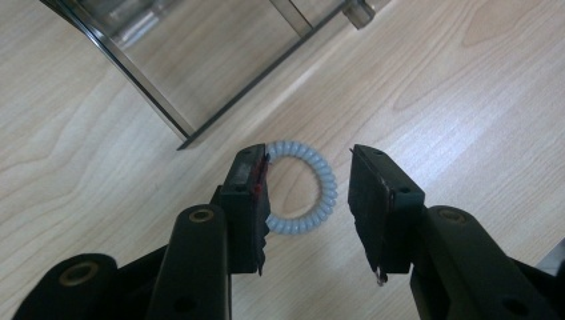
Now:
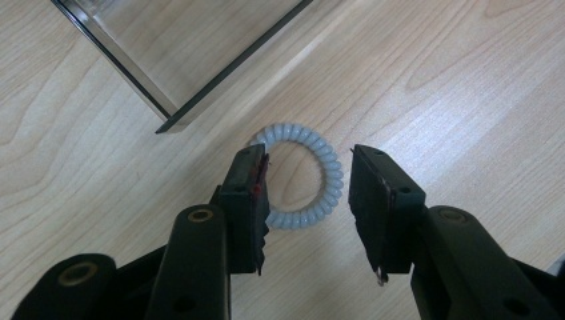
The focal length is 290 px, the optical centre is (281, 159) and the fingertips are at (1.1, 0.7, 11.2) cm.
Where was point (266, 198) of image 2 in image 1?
[268, 205]
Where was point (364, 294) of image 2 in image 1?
[357, 294]
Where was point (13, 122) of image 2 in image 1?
[51, 139]
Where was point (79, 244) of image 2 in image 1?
[103, 247]
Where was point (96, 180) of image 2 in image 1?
[120, 190]
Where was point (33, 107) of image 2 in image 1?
[69, 126]
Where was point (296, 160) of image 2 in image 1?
[295, 173]
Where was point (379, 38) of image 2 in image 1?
[368, 65]
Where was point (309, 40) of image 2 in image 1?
[307, 68]
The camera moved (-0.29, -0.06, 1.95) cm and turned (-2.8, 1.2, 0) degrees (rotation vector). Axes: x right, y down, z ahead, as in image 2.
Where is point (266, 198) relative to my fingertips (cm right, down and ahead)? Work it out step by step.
Match in image 1: (268, 205)
Lens distortion: small
Without the rotation = (268, 205) rotated by (2.8, -1.2, 0) degrees = (262, 191)
Shift in y = 191 − 198 = -7 px, too small to triangulate
Estimated depth ≈ 10.0 cm
Right of the camera = (x − centre x) × depth ÷ focal length = (266 − 281) × 10.0 ÷ 290 = -0.5 cm
Down from the camera = (y − centre y) × depth ÷ focal length = (198 − 159) × 10.0 ÷ 290 = 1.3 cm
From the fingertips = (right, down, depth) − fingertips = (-0.5, 1.3, 10.0) − (1.1, 0.7, 11.2) = (-1.6, 0.6, -1.2) cm
Is that point where the fingertips would close? yes
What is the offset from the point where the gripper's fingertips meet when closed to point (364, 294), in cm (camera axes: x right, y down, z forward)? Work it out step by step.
Match in image 1: (357, 294)
Lens distortion: small, but there's too little parallax to triangulate reliably
Estimated depth ≈ 15.2 cm
Right of the camera = (x − centre x) × depth ÷ focal length = (364 − 281) × 15.2 ÷ 290 = 4.4 cm
Down from the camera = (y − centre y) × depth ÷ focal length = (294 − 159) × 15.2 ÷ 290 = 7.1 cm
From the fingertips = (right, down, depth) − fingertips = (4.4, 7.1, 15.2) − (1.1, 0.7, 11.2) = (3.3, 6.4, 4.0) cm
Is that point where the fingertips would close? no
